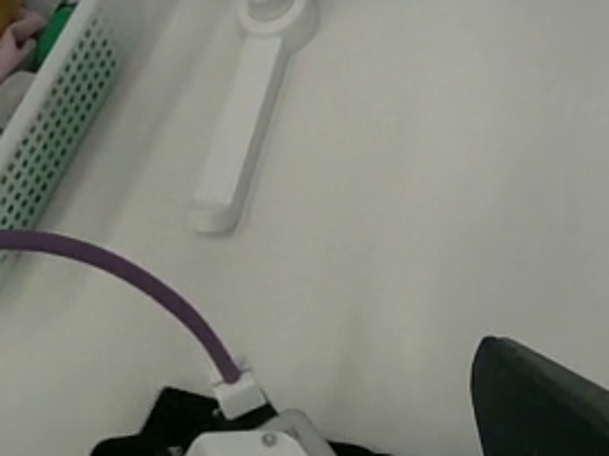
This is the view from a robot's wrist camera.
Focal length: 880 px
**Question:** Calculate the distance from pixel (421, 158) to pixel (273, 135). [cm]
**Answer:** 11.1 centimetres

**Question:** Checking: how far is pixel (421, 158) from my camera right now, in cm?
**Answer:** 59.0 centimetres

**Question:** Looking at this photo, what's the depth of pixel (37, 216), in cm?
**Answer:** 65.7 centimetres

